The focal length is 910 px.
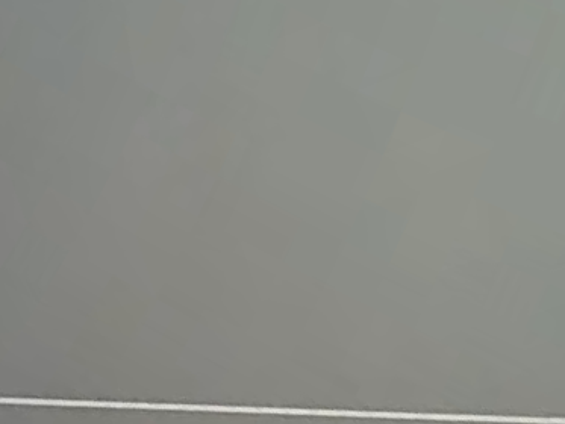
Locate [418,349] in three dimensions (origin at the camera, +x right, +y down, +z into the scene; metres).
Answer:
(0.098, 0.099, 0.676)

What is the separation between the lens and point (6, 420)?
0.804 m

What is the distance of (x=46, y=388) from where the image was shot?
790mm

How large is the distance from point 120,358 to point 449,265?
12.16 inches

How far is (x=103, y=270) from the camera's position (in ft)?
2.537

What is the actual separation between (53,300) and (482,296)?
1.174 ft

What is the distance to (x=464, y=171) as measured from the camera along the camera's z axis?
2.123 ft

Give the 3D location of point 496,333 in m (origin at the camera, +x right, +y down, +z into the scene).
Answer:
(0.151, 0.086, 0.665)

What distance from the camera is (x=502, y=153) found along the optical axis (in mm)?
644

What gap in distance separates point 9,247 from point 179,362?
0.179 metres

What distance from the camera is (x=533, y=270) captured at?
2.155ft

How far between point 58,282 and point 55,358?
0.225 feet

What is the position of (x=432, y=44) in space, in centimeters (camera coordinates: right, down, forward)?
(10.2, -11.5, 62.4)

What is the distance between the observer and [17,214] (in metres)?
0.746

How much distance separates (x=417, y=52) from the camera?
0.627m

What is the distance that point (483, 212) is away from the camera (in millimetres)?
651

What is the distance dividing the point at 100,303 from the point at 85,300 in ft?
0.043

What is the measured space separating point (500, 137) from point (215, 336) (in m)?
0.297
